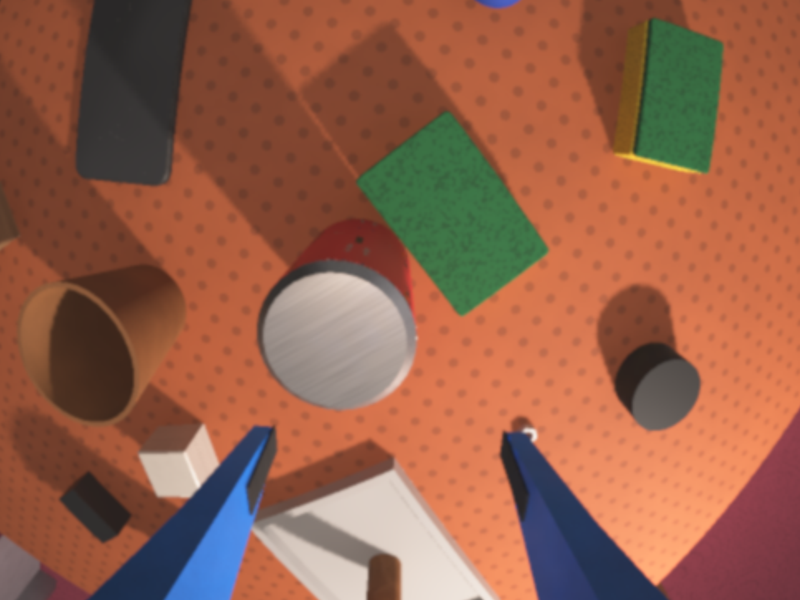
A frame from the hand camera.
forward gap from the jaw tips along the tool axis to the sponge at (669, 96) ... 135 mm
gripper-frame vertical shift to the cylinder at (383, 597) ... 226 mm down
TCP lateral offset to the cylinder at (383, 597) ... 5 mm to the left
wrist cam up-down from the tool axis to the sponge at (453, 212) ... 56 mm up
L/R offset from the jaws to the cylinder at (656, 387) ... 177 mm to the right
